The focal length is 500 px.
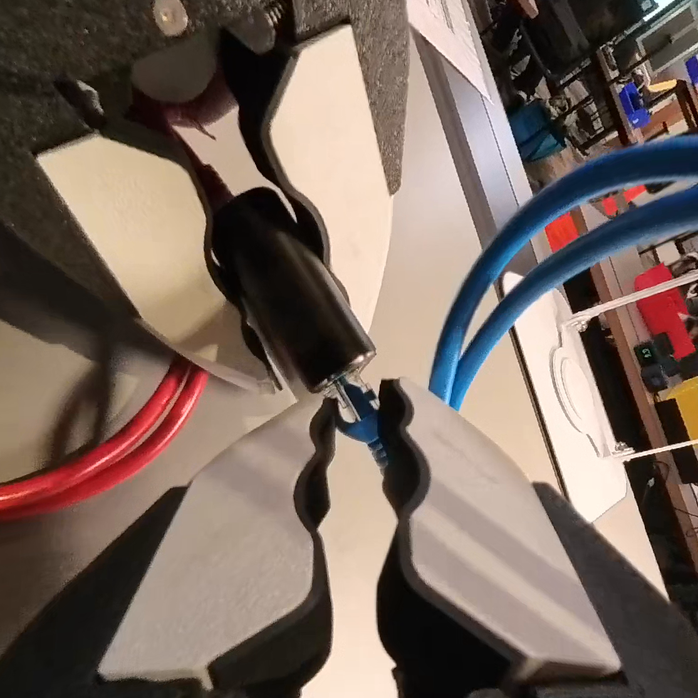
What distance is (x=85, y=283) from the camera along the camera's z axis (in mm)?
125

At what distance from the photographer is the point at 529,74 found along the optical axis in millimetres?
3822

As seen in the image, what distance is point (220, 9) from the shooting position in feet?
0.35

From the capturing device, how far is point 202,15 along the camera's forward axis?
0.10m

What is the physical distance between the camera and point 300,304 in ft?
0.43

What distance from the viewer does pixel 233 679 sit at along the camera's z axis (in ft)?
0.19
